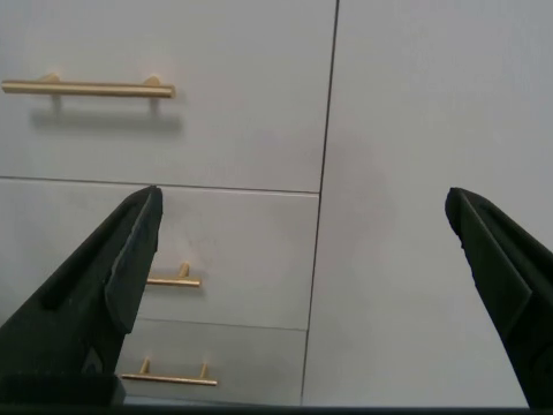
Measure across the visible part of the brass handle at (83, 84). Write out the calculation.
Actual span ~ 13.7 cm
Edges: (1, 83), (174, 87)
Span in the image = sqrt((174 - 1)**2 + (87 - 83)**2) = 173 px
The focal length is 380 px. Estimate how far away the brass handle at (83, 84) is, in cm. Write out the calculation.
Depth = focal length * actual span / span in the image = 380 * 13.7 / 173 = 30.1 cm
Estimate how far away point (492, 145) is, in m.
0.322
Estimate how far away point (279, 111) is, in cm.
31.5
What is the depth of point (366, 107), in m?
0.308
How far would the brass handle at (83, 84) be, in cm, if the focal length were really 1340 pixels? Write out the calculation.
Depth = focal length * actual span / span in the image = 1340 * 13.7 / 173 = 106.1 cm
